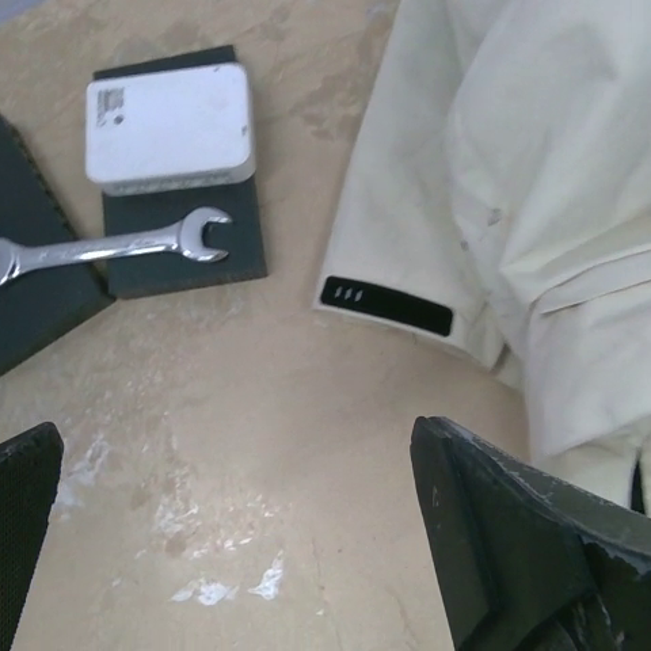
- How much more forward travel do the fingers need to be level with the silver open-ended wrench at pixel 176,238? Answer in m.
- The gripper's remaining advance to be level with the silver open-ended wrench at pixel 176,238 is 0.204 meters.
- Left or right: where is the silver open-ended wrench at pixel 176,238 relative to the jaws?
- Relative to my fingers, the silver open-ended wrench at pixel 176,238 is on my left.
